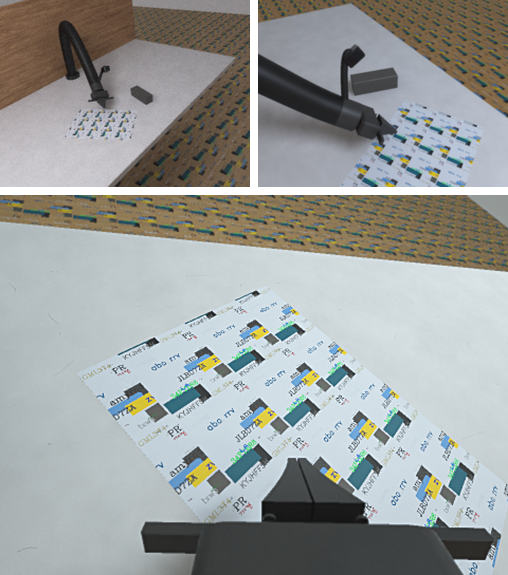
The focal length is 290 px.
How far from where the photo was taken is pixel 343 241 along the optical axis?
2.235 metres

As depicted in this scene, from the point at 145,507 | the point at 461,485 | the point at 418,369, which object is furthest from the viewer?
the point at 418,369

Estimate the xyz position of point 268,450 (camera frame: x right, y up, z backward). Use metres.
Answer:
(0.010, -0.048, -0.210)

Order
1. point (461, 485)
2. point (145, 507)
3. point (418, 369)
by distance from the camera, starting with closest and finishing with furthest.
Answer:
point (145, 507), point (461, 485), point (418, 369)

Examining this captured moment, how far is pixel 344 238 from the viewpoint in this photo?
2.272 metres

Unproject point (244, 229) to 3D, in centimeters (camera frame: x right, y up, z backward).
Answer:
(-6.8, 103.0, -192.7)

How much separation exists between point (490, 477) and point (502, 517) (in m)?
0.033

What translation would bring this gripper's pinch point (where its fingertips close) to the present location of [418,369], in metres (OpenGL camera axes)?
(0.152, 0.059, -0.152)

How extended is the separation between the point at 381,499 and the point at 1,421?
0.836ft

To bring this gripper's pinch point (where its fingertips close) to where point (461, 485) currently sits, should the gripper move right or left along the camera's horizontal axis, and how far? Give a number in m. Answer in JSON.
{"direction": "right", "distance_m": 0.145}

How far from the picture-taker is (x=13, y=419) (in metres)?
0.175

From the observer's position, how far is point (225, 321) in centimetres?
27.4

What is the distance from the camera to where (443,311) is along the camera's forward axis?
407 mm

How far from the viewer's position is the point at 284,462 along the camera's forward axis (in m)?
0.209

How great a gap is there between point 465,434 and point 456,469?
46 millimetres

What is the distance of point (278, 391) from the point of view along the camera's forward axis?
0.801ft

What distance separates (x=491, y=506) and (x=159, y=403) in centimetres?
27.4

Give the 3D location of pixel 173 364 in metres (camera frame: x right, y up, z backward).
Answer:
(-0.063, 0.016, -0.230)

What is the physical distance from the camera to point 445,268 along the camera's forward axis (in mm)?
493

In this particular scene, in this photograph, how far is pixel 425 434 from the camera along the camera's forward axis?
264 mm

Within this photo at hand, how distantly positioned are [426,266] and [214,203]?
6.388 ft

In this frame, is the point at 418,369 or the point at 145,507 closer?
the point at 145,507

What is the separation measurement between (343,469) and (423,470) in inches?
2.89

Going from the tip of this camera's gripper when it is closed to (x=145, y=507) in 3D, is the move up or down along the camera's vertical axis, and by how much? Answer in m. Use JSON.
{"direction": "down", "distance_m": 0.029}

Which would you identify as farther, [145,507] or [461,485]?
[461,485]
